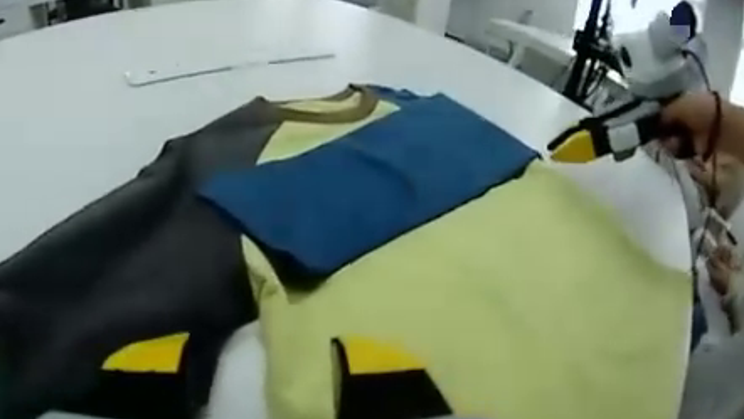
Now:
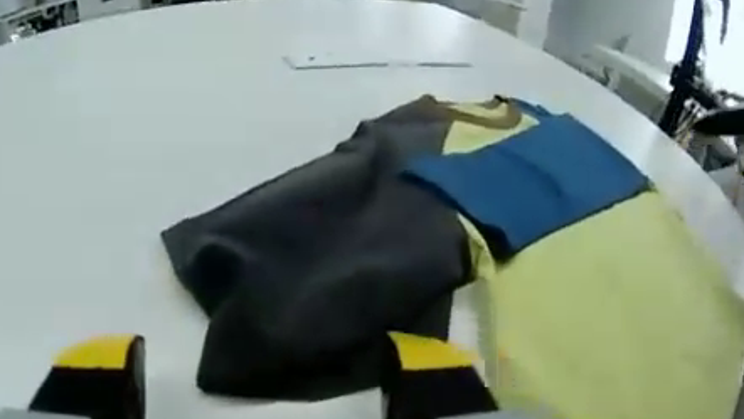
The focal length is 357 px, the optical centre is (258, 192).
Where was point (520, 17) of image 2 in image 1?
[419, 0]
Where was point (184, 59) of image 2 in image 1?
[34, 90]
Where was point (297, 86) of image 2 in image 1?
[127, 107]
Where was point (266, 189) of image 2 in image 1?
[54, 231]
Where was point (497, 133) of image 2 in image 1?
[338, 129]
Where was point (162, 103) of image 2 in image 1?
[0, 143]
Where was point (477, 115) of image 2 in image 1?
[316, 111]
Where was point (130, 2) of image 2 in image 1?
[22, 23]
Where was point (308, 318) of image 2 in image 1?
[57, 367]
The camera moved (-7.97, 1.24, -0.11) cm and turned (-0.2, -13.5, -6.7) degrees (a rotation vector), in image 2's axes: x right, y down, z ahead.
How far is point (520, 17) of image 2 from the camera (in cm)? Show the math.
Match in image 1: (419, 0)
Lens distortion: too large to triangulate
Depth by eye: about 276.1 cm
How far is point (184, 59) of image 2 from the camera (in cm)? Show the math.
Match in image 1: (34, 90)
Lens distortion: too large to triangulate
Depth by eye: about 44.3 cm
